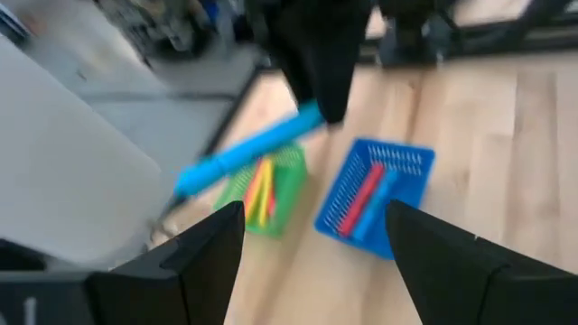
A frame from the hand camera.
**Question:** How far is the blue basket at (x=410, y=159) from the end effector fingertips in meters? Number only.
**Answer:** 0.34

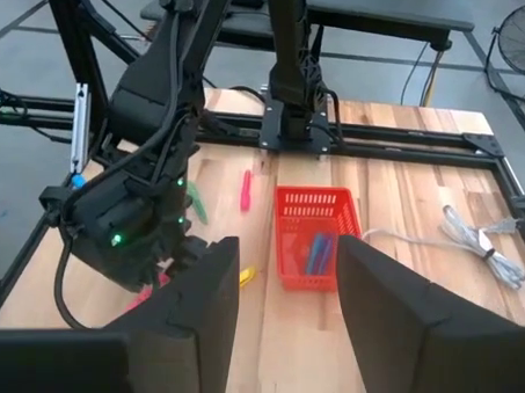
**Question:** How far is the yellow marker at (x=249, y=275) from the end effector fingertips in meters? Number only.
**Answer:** 0.42

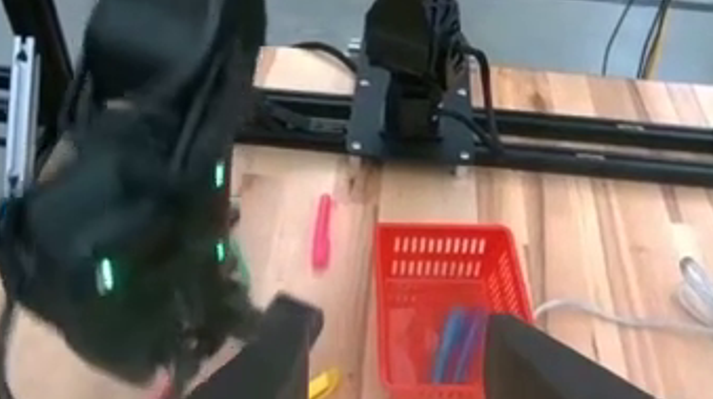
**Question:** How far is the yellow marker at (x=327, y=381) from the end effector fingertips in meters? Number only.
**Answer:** 0.42

